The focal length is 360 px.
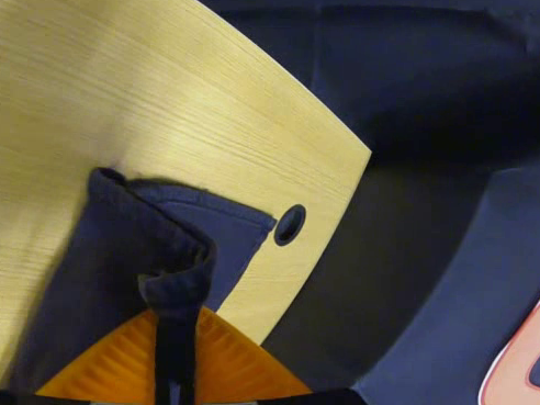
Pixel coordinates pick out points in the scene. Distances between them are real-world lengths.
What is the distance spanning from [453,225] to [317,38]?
1.221ft

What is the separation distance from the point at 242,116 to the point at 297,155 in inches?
3.92

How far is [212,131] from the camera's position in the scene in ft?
0.867

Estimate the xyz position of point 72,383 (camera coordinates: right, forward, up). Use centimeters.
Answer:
(-5.3, 8.0, -6.4)

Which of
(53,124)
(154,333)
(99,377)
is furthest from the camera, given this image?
(53,124)

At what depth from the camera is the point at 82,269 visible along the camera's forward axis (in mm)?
213

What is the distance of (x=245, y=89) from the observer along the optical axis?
26.8 cm

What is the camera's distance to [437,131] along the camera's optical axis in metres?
0.514

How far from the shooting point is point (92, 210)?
0.210 metres

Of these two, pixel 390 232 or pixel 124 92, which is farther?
pixel 390 232

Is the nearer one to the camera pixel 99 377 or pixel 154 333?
pixel 99 377

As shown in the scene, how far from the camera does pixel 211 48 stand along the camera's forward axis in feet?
0.742

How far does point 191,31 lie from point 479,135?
460mm

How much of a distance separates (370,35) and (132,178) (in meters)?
0.426

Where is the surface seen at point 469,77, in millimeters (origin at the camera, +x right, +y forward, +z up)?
(304, 425, 187)

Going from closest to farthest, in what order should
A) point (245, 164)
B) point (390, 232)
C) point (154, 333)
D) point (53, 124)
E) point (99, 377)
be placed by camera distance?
1. point (99, 377)
2. point (154, 333)
3. point (53, 124)
4. point (245, 164)
5. point (390, 232)

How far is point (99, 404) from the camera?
6.7 centimetres

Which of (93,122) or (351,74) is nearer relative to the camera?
(93,122)

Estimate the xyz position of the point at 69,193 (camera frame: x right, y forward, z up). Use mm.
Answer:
(-128, 200, 4)

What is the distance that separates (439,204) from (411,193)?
2.02 inches

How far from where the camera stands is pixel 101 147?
0.664 ft

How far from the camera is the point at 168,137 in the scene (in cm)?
23.8

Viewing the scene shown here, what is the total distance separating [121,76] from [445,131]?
1.613ft
